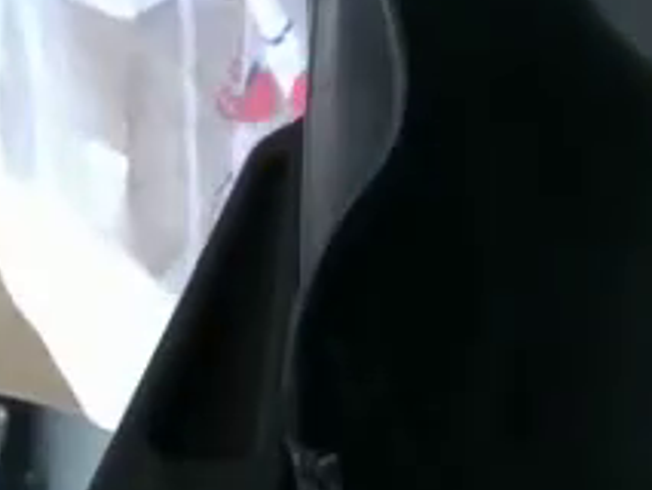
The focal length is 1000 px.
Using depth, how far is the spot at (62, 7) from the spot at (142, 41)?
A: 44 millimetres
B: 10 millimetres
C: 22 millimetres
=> A
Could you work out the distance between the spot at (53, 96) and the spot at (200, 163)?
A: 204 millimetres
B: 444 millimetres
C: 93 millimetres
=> C
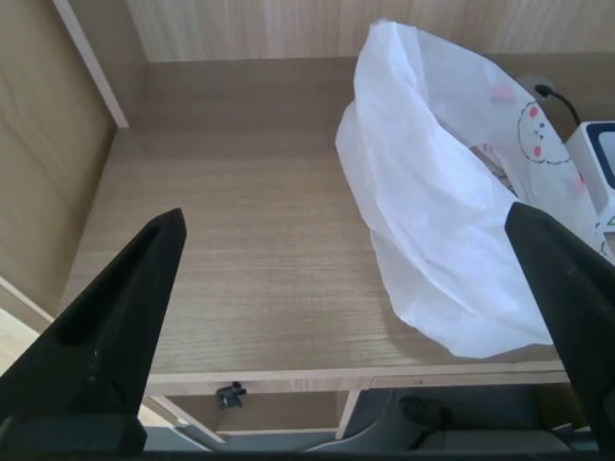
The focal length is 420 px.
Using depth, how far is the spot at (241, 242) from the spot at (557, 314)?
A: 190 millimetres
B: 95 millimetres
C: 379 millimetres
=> C
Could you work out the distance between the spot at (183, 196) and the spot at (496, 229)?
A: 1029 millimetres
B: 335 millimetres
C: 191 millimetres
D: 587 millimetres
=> B
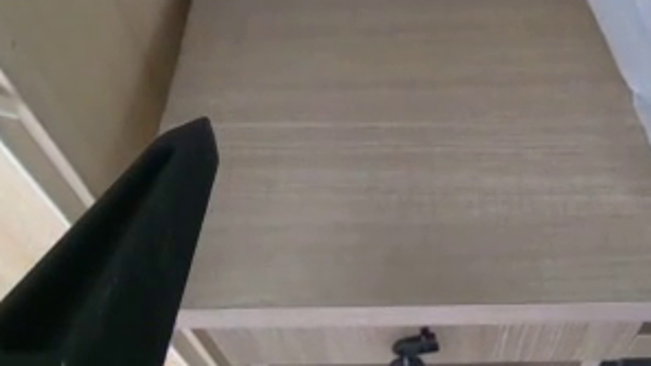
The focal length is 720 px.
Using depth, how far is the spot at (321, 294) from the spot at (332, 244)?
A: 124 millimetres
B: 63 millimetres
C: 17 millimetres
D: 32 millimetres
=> D
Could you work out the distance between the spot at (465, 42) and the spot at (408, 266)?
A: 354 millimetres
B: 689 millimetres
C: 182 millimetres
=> C
